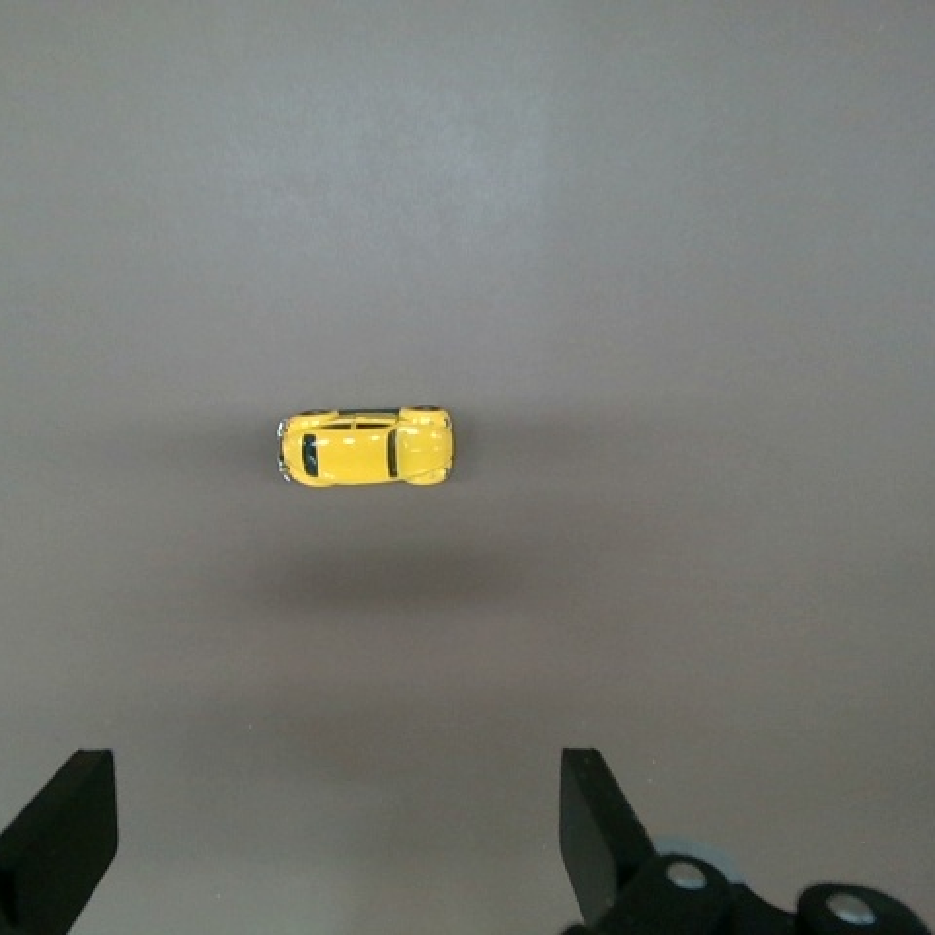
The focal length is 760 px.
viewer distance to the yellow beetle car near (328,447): 45 centimeters
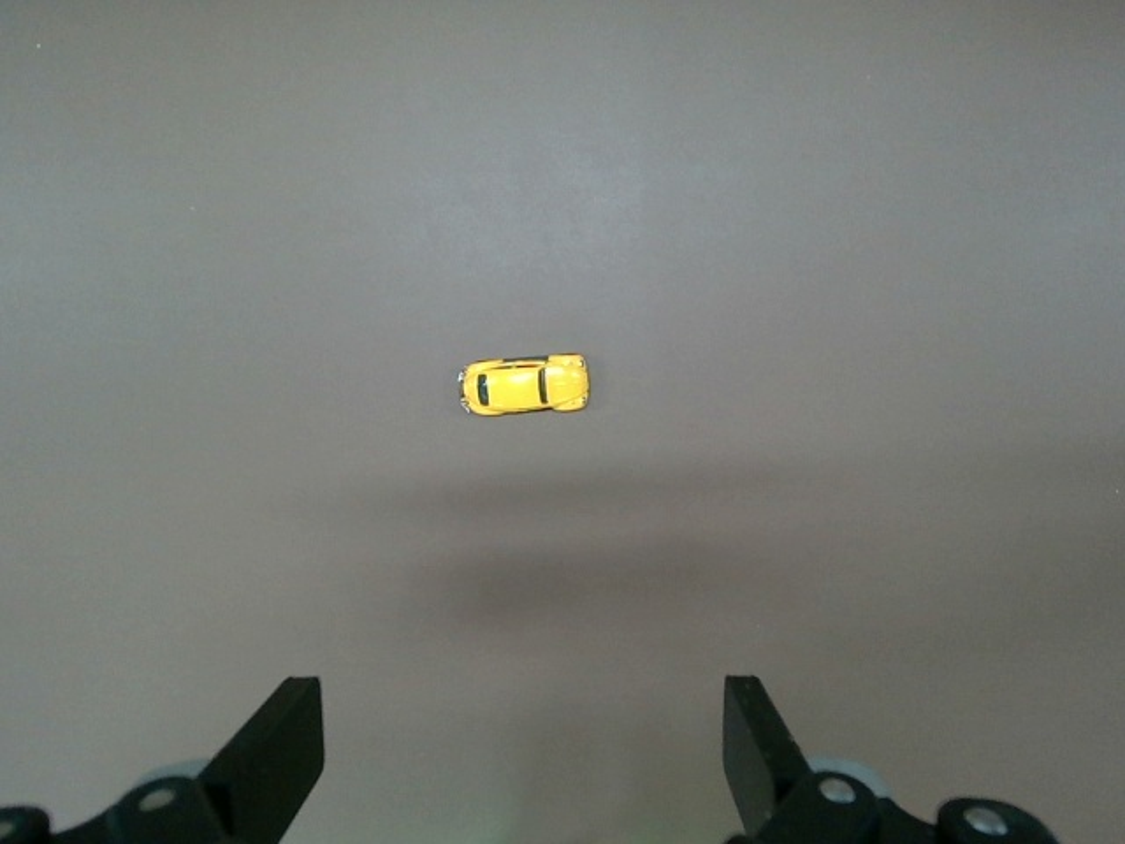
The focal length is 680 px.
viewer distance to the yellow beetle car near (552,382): 57 centimeters
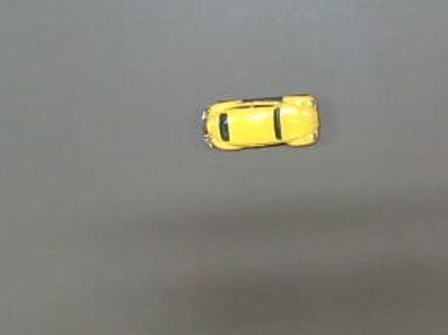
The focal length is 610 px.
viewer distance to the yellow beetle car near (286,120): 57 centimeters
